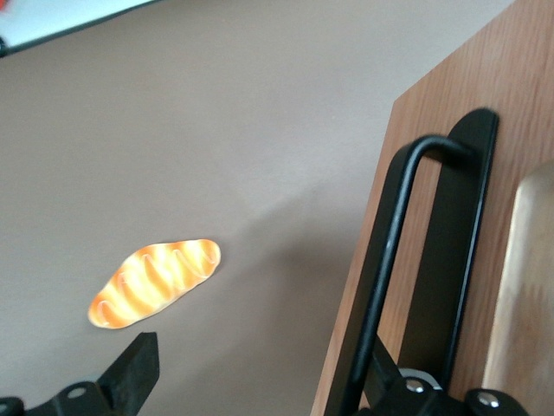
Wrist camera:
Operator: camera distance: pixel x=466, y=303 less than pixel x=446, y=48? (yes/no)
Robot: yes
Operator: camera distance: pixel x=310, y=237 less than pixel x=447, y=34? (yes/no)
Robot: yes
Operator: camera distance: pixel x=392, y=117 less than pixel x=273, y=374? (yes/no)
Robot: yes
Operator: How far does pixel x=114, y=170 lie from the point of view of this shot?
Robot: 346 mm
